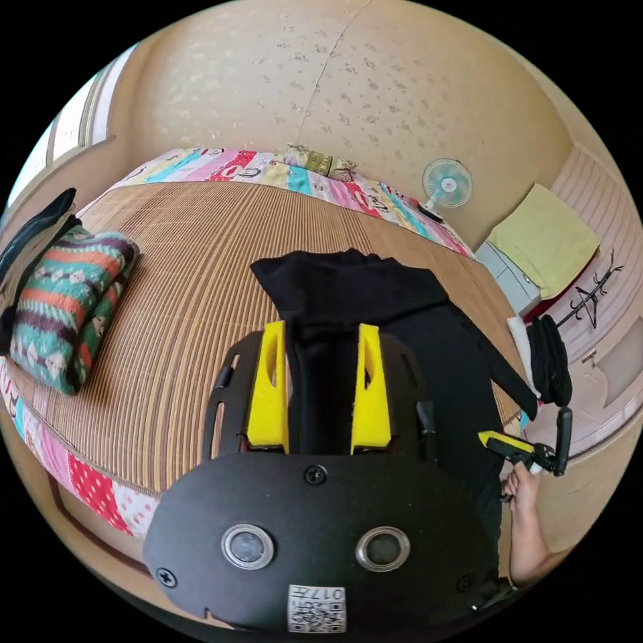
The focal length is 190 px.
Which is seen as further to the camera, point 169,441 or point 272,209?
point 272,209

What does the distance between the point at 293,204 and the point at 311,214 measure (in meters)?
0.073

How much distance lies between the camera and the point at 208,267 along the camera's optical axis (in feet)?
0.928

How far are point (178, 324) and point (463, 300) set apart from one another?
0.718 meters

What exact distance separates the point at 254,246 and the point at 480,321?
67.2 cm

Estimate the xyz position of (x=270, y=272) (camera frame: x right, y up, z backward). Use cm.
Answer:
(-9.0, 9.1, -29.8)

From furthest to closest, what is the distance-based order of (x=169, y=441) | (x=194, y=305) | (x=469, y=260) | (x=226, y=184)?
(x=469, y=260) > (x=226, y=184) > (x=194, y=305) > (x=169, y=441)

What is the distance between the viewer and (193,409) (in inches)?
6.78

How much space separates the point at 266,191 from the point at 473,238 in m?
1.931

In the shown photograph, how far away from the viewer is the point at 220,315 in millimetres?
246

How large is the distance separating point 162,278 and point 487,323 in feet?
2.824

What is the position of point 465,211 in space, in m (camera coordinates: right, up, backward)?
(1.227, 1.009, -1.185)

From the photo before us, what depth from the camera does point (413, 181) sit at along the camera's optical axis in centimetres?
104.8

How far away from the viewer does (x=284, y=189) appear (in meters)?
0.563

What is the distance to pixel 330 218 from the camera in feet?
1.727

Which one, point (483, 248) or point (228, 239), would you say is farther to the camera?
point (483, 248)

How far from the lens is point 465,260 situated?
0.762m

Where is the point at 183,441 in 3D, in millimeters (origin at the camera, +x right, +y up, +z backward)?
(-153, -121, -149)

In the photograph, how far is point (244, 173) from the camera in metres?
0.587

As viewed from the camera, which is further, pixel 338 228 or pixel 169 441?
pixel 338 228

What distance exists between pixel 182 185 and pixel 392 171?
127.2 centimetres

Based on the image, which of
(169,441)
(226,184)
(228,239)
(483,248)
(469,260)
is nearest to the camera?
(169,441)

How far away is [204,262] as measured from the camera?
0.286 metres
